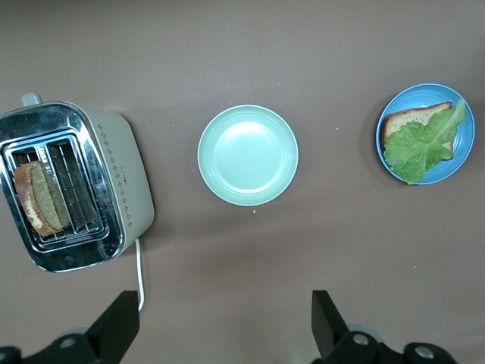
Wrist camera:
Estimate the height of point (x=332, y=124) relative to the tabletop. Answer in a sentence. Point (x=332, y=124) is 0.0 centimetres above the tabletop.
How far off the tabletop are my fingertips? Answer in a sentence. To bring its tips level with the tabletop, the hand must descend 45.2 centimetres.
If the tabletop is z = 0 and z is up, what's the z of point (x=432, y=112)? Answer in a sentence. Measured up from the tabletop, point (x=432, y=112) is at 2.3 centimetres.
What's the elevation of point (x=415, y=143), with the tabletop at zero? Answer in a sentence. Relative to the tabletop, the height of point (x=415, y=143) is 4.4 centimetres.
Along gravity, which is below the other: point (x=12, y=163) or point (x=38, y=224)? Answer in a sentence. Of point (x=12, y=163) and point (x=38, y=224), point (x=12, y=163) is lower.
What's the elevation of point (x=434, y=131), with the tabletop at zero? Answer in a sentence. Relative to the tabletop, the height of point (x=434, y=131) is 4.7 centimetres.
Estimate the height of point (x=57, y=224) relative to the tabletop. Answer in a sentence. Measured up from the tabletop, point (x=57, y=224) is at 19.7 centimetres.
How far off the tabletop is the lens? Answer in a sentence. The lens's height over the tabletop is 60.5 centimetres.
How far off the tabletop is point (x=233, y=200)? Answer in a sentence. Measured up from the tabletop, point (x=233, y=200) is at 1.7 centimetres.
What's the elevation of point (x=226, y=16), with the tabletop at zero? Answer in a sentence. Point (x=226, y=16) is 0.0 centimetres above the tabletop.
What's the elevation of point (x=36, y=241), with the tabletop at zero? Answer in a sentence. Measured up from the tabletop, point (x=36, y=241) is at 18.5 centimetres.
